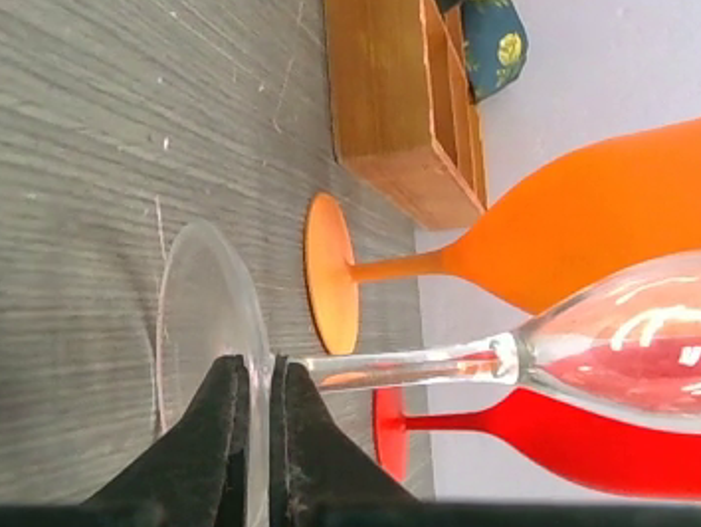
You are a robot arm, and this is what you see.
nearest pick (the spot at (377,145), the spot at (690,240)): spot at (690,240)
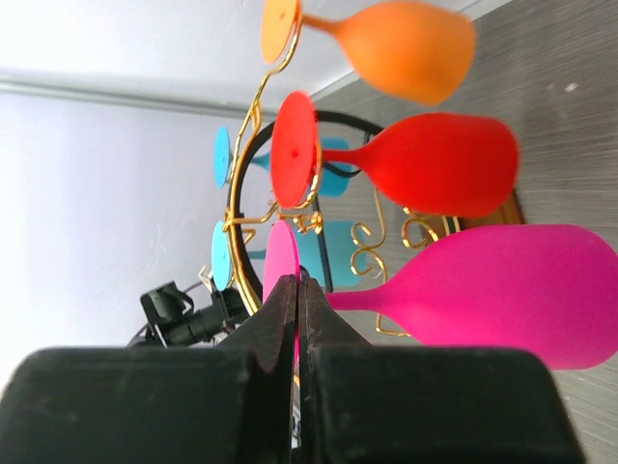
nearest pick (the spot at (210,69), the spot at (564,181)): spot at (564,181)
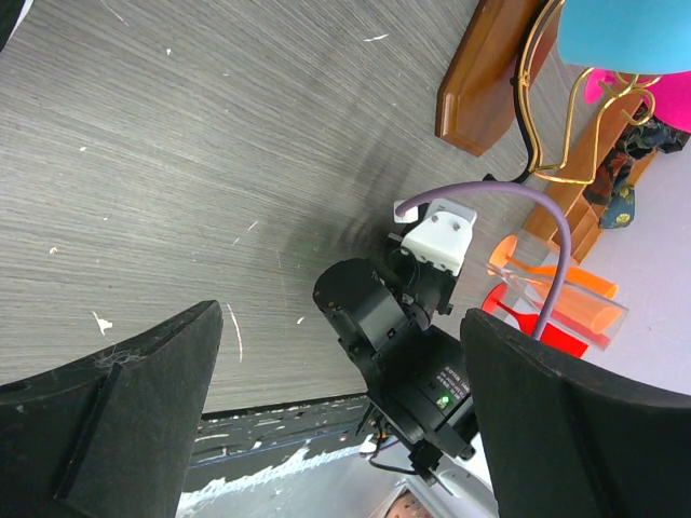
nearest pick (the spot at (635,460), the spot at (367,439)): spot at (635,460)
